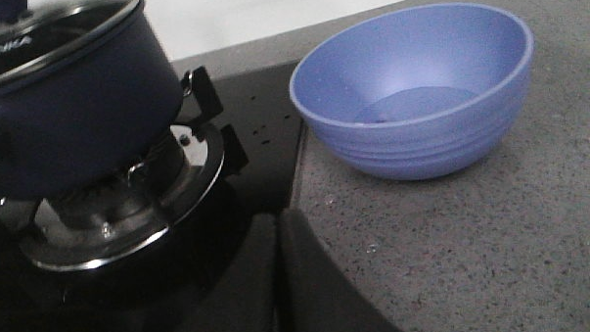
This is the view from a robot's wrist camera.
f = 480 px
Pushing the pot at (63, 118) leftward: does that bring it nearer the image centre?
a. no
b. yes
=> a. no
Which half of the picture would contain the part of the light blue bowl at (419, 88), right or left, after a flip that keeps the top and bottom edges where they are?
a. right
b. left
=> b. left
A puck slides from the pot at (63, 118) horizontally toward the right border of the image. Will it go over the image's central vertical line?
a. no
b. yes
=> b. yes
